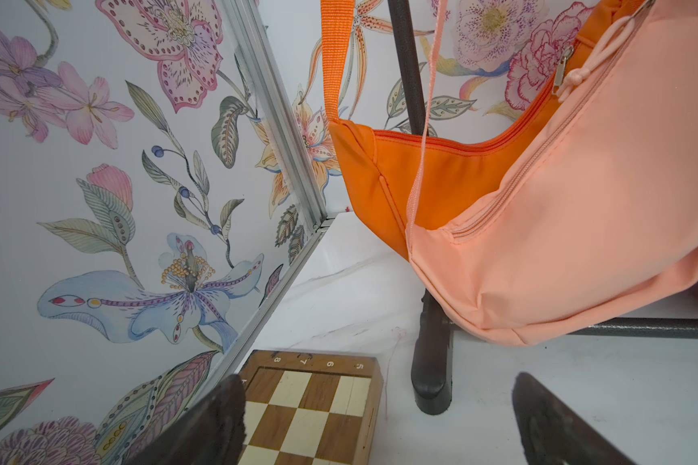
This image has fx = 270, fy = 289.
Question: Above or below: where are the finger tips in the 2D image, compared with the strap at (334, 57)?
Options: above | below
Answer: below

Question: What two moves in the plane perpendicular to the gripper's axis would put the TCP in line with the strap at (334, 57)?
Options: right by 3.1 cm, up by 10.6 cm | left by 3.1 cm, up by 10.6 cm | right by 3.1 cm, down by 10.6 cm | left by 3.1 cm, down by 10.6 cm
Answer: left by 3.1 cm, up by 10.6 cm

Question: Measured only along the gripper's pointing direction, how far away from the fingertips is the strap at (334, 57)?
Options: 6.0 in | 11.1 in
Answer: 6.0 in

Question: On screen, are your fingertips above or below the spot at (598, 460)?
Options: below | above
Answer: above

